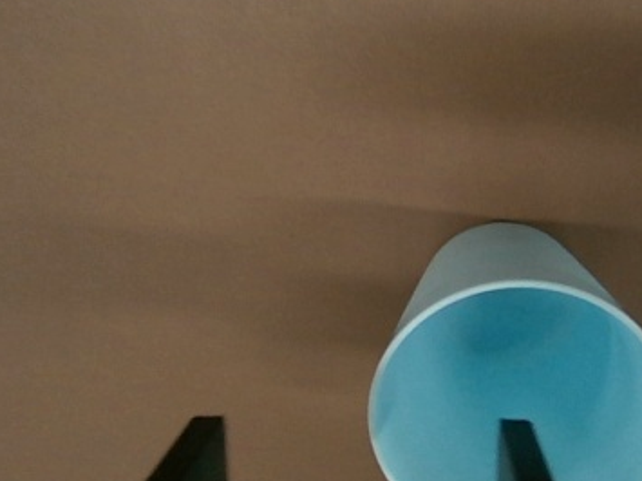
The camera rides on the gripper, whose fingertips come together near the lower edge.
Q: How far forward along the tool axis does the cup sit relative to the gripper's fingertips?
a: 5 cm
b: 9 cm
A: b
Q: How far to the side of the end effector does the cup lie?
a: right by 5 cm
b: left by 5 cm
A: a
